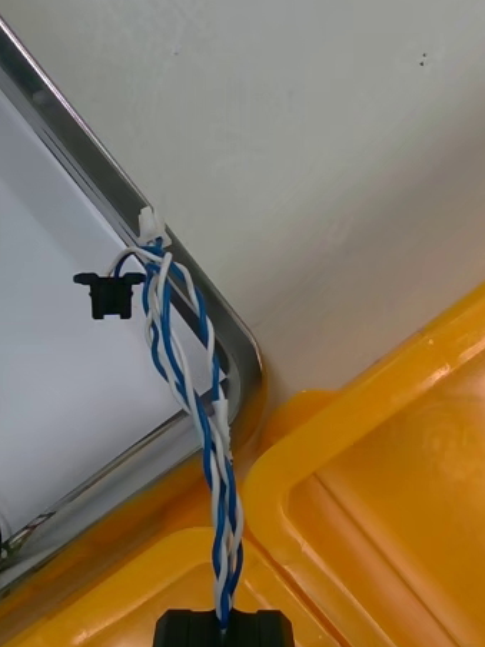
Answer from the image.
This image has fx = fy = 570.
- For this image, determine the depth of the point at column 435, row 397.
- Approx. 261 mm
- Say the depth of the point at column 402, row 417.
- Approx. 263 mm
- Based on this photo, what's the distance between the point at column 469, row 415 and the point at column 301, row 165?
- Approx. 137 mm
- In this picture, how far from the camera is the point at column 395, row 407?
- Approx. 196 mm
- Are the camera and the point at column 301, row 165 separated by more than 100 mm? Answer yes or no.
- Yes
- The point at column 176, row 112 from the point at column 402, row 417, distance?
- Approx. 170 mm
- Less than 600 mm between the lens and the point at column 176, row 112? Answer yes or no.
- Yes
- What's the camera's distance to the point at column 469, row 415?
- Approx. 261 mm
